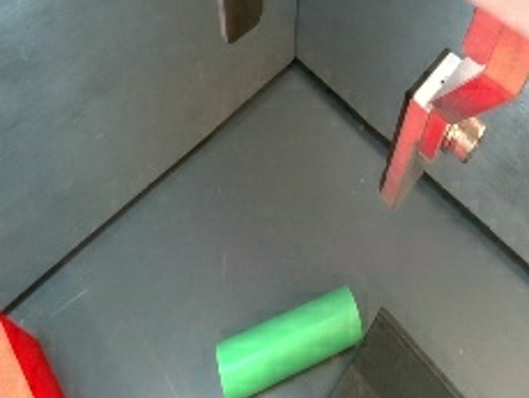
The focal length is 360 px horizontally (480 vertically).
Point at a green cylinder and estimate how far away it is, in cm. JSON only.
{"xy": [288, 346], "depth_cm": 24.3}
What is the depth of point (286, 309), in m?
0.286
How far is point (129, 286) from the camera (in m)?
0.293
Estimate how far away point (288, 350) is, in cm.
24.3
